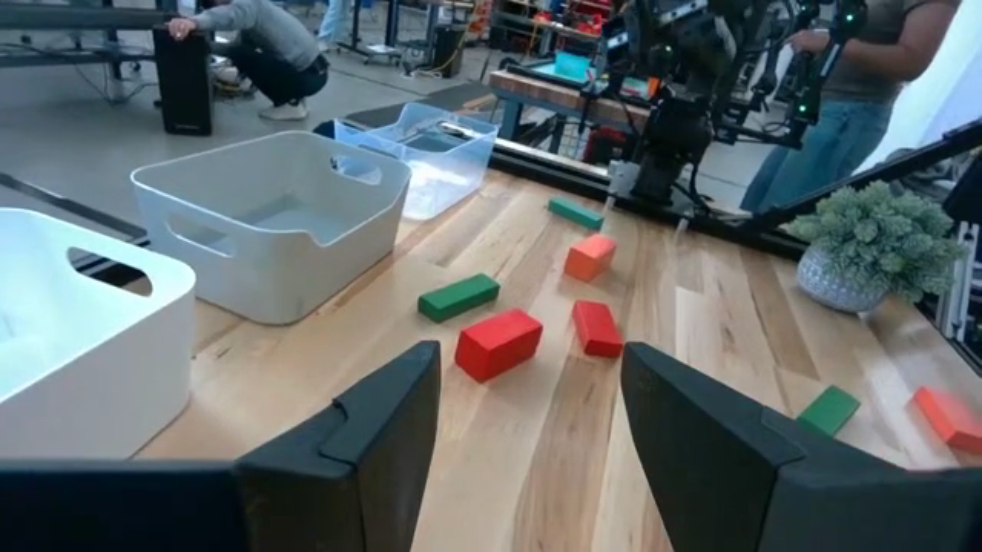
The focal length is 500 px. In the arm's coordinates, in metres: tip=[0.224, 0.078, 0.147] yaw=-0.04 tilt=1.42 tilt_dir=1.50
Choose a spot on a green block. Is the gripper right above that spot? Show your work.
Green block: at (451, 299)
Spot straight below the gripper: below the picture
Error right in the picture ≈ -0.017 m
Error up in the picture ≈ 0.265 m
Picture right, in the arm's axes = (cos(yaw), sin(yaw)) = (cos(-0.04), sin(-0.04)) = (0.999, -0.040)
Picture up, in the arm's axes = (-sin(yaw), cos(yaw)) = (0.040, 0.999)
Move = error right · picture right + error up · picture up = -0.017 · (0.999, -0.040) + 0.265 · (0.040, 0.999) = (-0.006, 0.265) m
New position = tip + move = (0.224, 0.078) + (-0.006, 0.265) = (0.218, 0.343) m
Length of the move = √((-0.006)² + 0.265²) = 0.265 m
Lined up (within 0.02 m)? 0.265 ≥ 0.02, so no
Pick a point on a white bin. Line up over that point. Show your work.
White bin: at (264, 259)
Spot straight below the gripper: below the picture
Error right in the picture ≈ -0.142 m
Error up in the picture ≈ 0.202 m
Picture right, in the arm's axes = (cos(yaw), sin(yaw)) = (cos(-0.04), sin(-0.04)) = (0.999, -0.040)
Picture up, in the arm's axes = (-sin(yaw), cos(yaw)) = (0.040, 0.999)
Move = error right · picture right + error up · picture up = -0.142 · (0.999, -0.040) + 0.202 · (0.040, 0.999) = (-0.134, 0.207) m
New position = tip + move = (0.224, 0.078) + (-0.134, 0.207) = (0.090, 0.285) m
Length of the move = √((-0.134)² + 0.207²) = 0.247 m
Lined up before moving (within 0.02 m)? 0.247 ≥ 0.02, so no
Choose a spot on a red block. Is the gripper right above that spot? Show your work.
Red block: at (499, 342)
Spot straight below the gripper: below the picture
Error right in the picture ≈ 0.020 m
Error up in the picture ≈ 0.197 m
Picture right, in the arm's axes = (cos(yaw), sin(yaw)) = (cos(-0.04), sin(-0.04)) = (0.999, -0.040)
Picture up, in the arm's axes = (-sin(yaw), cos(yaw)) = (0.040, 0.999)
Move = error right · picture right + error up · picture up = 0.020 · (0.999, -0.040) + 0.197 · (0.040, 0.999) = (0.028, 0.196) m
New position = tip + move = (0.224, 0.078) + (0.028, 0.196) = (0.252, 0.274) m
Length of the move = √(0.028² + 0.196²) = 0.198 m
Lined up (within 0.02 m)? 0.198 ≥ 0.02, so no
